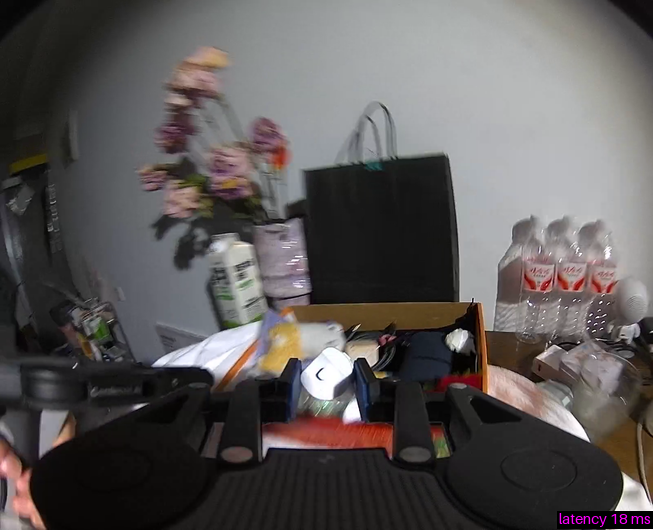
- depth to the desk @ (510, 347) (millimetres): 464
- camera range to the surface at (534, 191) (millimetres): 396
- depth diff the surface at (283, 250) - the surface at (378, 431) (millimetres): 287
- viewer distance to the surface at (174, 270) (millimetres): 987
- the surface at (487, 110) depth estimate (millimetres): 380
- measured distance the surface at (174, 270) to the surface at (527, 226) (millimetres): 1052
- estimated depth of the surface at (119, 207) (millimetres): 1049
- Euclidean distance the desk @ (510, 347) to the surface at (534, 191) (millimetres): 272
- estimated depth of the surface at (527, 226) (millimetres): 425
